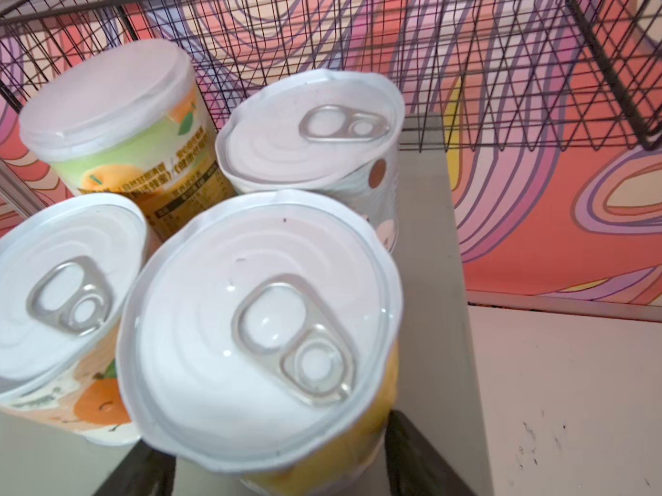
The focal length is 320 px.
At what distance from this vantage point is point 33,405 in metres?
0.08

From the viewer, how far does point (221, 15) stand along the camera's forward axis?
1.020 ft

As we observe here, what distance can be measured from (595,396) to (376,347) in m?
0.51

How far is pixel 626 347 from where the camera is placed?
0.49 meters

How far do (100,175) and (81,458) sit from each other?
109mm

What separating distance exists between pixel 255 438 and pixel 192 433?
1.5 cm

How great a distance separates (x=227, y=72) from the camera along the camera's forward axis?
1.154 ft

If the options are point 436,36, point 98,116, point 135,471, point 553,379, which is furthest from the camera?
point 553,379

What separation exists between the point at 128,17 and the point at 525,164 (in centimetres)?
44.5

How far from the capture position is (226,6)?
307 millimetres

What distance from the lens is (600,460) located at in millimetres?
414

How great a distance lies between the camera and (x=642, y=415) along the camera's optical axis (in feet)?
1.44

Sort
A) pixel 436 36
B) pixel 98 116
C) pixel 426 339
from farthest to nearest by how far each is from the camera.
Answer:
1. pixel 436 36
2. pixel 426 339
3. pixel 98 116

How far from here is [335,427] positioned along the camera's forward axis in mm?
65

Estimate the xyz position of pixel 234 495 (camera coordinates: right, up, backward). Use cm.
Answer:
(-3.4, -8.1, -10.8)

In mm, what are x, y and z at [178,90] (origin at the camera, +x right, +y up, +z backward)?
(-61, 59, -119)

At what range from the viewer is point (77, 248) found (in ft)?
0.34

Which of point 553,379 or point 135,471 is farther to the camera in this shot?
point 553,379

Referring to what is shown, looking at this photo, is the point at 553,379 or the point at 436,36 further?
the point at 553,379

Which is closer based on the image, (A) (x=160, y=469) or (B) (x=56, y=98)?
(A) (x=160, y=469)

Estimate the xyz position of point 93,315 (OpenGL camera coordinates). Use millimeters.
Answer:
(-72, -19, -86)

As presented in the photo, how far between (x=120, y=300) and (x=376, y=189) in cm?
9.4

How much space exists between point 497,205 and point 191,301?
44.5cm
